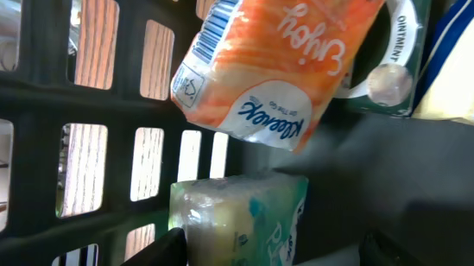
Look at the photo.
(1) How far is the pale green wet wipes packet at (237, 212) from my fingertips in centimeters?
Solution: 1.6 cm
